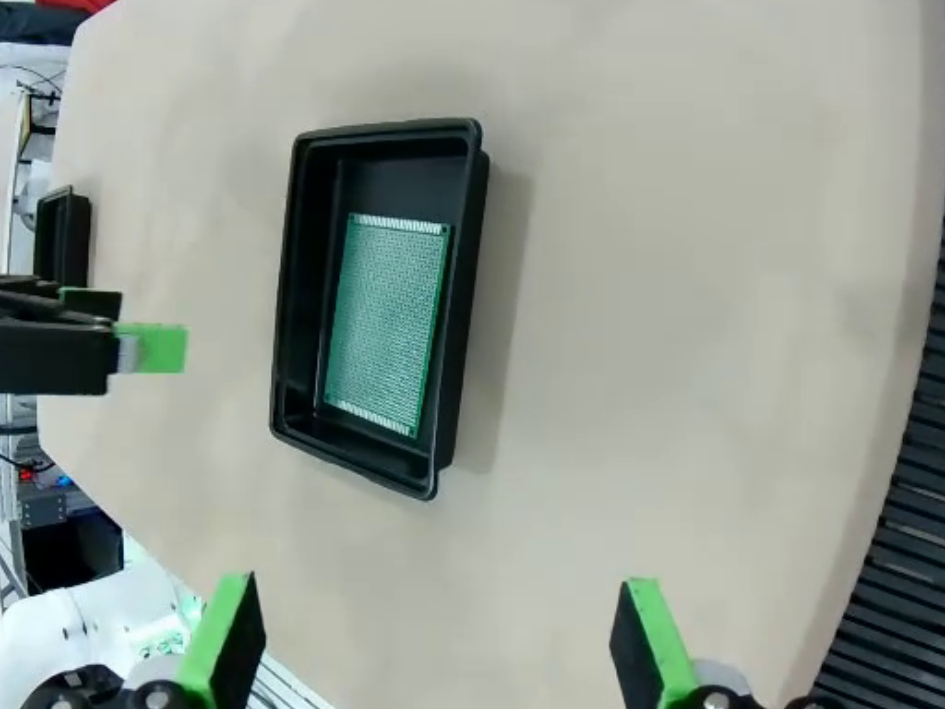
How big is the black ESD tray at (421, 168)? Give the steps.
Physical span: about 19.0 cm
Edges: (353, 470), (395, 124)
Apparent span = sqrt((395 - 353)^2 + (470 - 124)^2) = 349 px
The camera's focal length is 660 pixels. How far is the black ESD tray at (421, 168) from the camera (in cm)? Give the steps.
Depth = focal length * physical span / apparent span = 660 * 19.0 / 349 = 35.9 cm
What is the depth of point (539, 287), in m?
0.32
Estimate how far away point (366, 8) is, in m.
0.37
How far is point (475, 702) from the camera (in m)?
0.36
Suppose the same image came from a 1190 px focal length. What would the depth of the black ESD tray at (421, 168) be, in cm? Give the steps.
Depth = focal length * physical span / apparent span = 1190 * 19.0 / 349 = 64.8 cm
